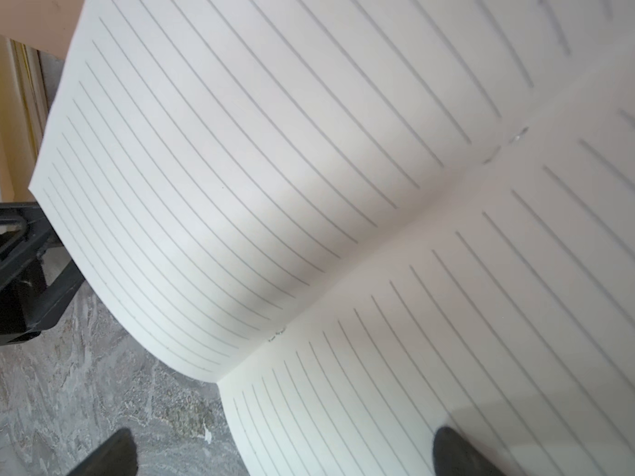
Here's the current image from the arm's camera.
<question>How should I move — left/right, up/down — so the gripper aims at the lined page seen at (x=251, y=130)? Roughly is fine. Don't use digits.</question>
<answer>Left one centimetre, then up eight centimetres.</answer>
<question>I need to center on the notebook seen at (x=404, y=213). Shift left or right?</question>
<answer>Right.</answer>
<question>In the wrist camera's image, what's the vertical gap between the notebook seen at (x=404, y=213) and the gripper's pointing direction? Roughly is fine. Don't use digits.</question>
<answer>Up six centimetres.</answer>
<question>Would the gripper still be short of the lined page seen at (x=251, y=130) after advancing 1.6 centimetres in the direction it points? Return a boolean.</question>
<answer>True</answer>
